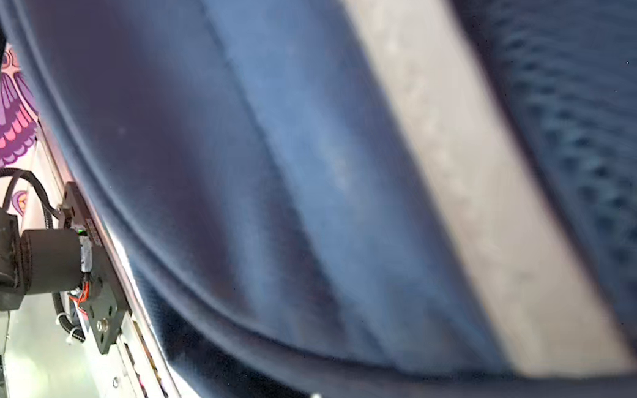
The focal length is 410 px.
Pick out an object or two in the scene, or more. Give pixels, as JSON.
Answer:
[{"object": "bag", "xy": [275, 107]}]

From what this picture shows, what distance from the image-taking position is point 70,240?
1.235ft

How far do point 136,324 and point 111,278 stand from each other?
0.051 metres

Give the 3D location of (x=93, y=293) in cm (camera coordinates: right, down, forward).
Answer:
(-22.5, 8.9, 37.3)

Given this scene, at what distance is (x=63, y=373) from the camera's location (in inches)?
17.99

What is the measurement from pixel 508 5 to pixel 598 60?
10 mm

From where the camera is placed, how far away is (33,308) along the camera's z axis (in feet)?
1.865

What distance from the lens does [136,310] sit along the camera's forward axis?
0.332 metres

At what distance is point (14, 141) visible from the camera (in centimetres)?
56.4

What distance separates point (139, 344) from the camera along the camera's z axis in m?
0.326

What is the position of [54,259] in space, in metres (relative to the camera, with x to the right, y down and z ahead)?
(-0.258, 0.056, 0.356)

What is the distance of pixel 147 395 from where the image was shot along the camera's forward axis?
0.313m

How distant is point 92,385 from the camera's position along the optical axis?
0.393 meters
